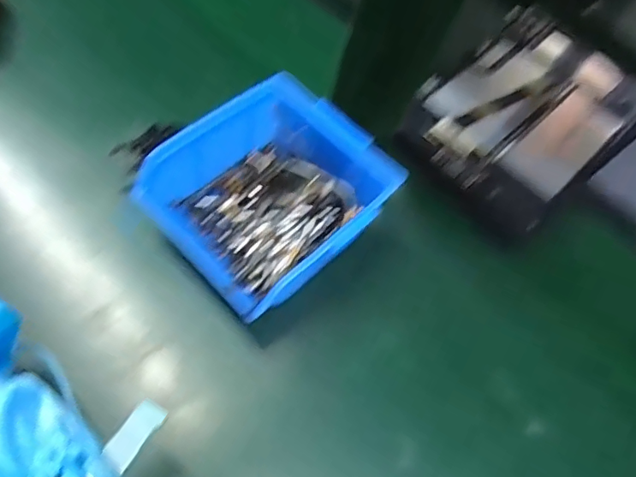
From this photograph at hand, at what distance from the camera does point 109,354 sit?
31.5cm

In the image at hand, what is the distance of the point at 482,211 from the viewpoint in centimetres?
40.0

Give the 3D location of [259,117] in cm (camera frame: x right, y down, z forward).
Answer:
(-4.4, -9.1, 37.0)

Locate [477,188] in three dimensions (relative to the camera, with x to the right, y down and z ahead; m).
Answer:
(0.124, -0.039, 0.401)

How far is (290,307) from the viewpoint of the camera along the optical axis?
0.346 metres

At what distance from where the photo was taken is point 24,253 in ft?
1.134

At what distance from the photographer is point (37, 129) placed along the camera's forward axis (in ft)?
1.389

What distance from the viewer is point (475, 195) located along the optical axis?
0.401 metres

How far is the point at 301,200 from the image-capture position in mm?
365

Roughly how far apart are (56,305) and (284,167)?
188mm

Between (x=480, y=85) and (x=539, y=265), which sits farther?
(x=480, y=85)

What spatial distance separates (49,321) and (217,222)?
131 millimetres

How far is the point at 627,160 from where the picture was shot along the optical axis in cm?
59.1

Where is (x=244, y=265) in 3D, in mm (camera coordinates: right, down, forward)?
(-50, 18, 335)

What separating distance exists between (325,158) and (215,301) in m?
0.134

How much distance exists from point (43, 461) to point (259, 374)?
0.155m

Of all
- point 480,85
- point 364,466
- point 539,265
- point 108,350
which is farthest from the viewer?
point 480,85

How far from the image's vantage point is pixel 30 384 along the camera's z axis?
0.220m

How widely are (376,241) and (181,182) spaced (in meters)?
0.150

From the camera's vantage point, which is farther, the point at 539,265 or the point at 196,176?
the point at 539,265

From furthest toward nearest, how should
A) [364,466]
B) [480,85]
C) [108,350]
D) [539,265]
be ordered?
[480,85] → [539,265] → [364,466] → [108,350]

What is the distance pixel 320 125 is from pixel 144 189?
0.430 feet

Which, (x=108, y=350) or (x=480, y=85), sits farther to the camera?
(x=480, y=85)
